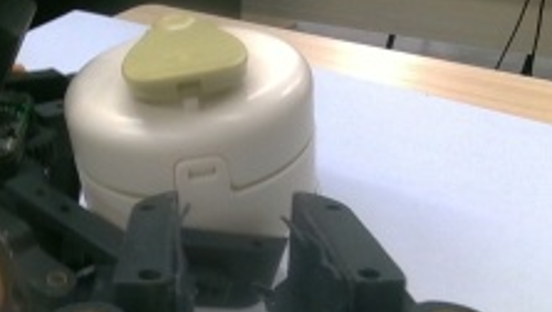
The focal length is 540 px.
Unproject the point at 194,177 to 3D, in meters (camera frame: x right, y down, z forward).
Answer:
(-0.022, 0.006, 0.144)

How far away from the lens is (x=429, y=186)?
0.304m

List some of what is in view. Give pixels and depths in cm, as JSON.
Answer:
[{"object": "container", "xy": [196, 130], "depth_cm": 14.2}]

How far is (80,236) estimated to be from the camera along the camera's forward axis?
13.3cm

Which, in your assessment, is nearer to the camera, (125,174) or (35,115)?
(125,174)

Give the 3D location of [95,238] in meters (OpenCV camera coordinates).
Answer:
(-0.047, 0.021, 0.132)

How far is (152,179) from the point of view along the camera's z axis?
144 millimetres

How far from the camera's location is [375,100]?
38.6 cm

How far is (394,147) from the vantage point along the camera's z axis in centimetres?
33.7

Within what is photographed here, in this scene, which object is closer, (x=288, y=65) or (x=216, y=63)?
(x=216, y=63)

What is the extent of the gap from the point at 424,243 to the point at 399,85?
0.692 ft

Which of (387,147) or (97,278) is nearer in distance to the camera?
(97,278)

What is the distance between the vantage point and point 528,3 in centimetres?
136.7

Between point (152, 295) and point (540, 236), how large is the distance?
0.240 meters

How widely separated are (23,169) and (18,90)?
50mm

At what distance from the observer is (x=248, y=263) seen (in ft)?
0.452

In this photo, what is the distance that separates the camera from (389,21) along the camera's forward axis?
5.063 feet

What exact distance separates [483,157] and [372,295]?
26.8cm
